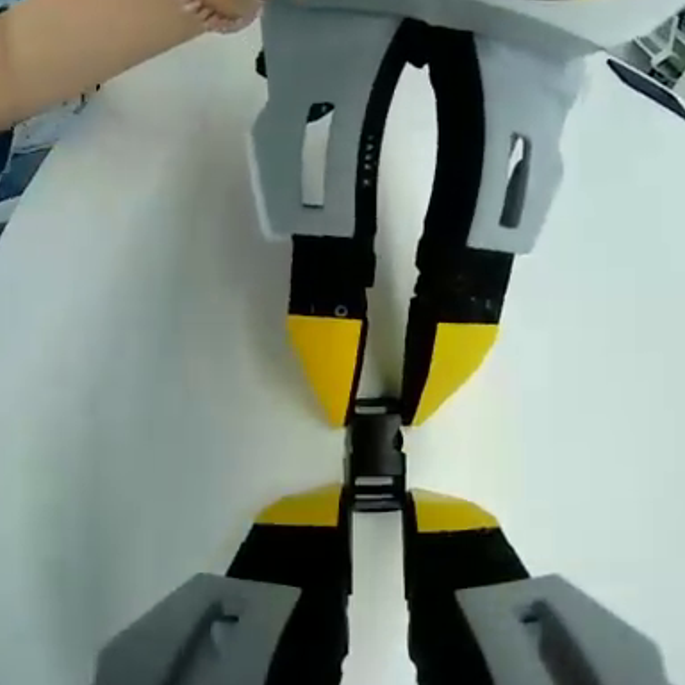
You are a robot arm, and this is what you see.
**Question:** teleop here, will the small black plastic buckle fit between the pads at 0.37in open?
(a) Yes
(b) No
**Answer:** (b) No

